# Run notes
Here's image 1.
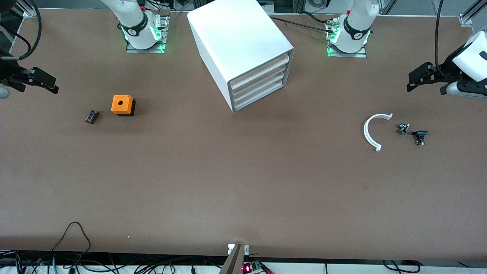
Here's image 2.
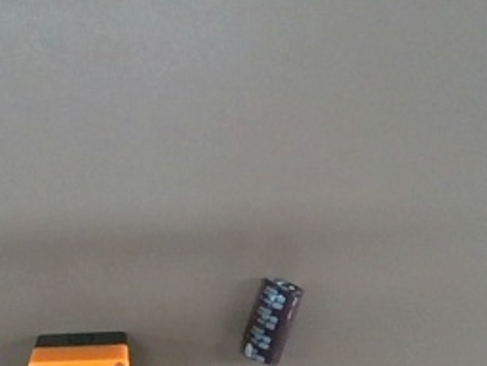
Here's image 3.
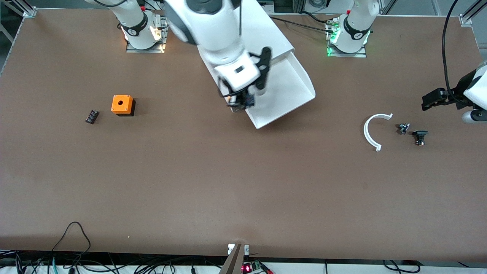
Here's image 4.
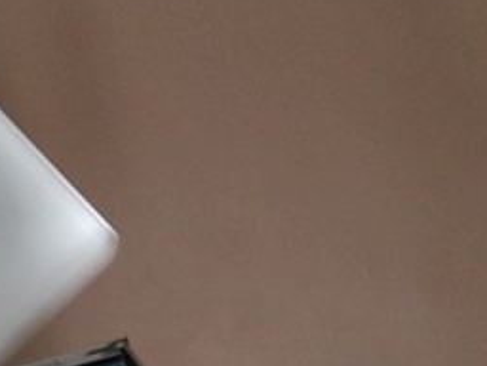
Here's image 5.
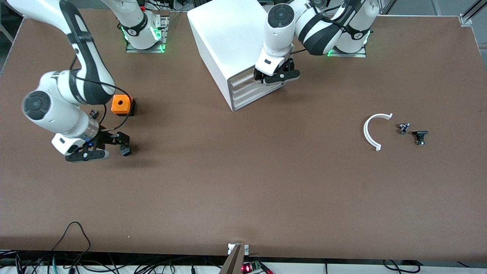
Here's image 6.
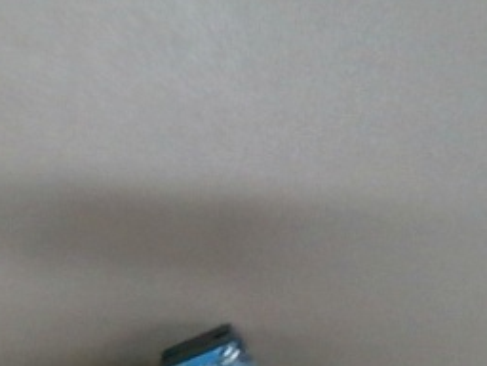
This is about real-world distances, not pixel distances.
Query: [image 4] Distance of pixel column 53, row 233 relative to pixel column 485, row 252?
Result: around 36.0 centimeters
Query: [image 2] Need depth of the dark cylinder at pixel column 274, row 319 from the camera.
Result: around 55.7 centimeters
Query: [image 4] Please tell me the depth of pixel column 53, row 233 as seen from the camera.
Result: around 30.2 centimeters
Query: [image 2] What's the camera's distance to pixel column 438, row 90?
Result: around 58.4 centimeters
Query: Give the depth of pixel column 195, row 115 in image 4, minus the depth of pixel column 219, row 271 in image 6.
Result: 21.9 centimeters
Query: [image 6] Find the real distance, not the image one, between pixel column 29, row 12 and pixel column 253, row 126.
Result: around 10.3 centimeters
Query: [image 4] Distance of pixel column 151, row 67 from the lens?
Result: around 53.0 centimeters
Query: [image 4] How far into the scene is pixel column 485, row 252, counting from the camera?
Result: around 55.8 centimeters
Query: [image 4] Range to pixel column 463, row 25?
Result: around 57.4 centimeters
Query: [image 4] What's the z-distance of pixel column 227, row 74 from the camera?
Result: around 54.0 centimeters
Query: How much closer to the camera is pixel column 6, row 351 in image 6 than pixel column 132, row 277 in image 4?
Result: 20.6 centimeters
